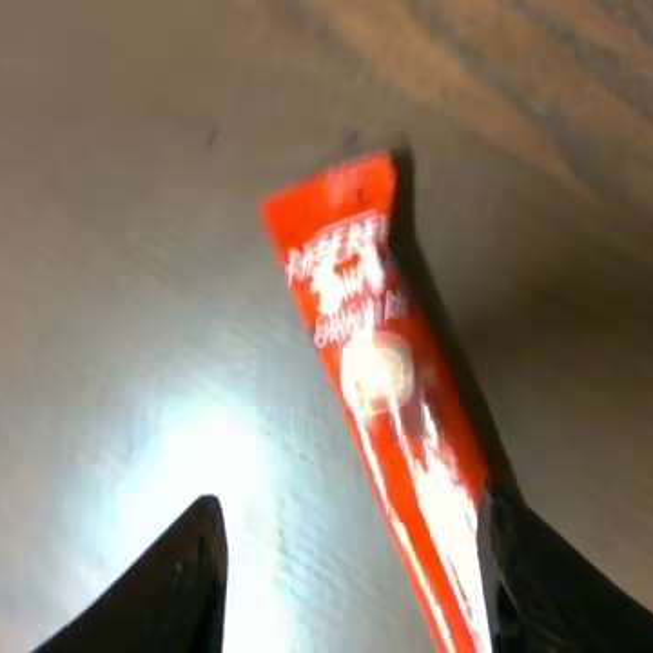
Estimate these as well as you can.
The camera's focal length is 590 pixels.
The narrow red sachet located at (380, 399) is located five centimetres from the end effector's fingertips.
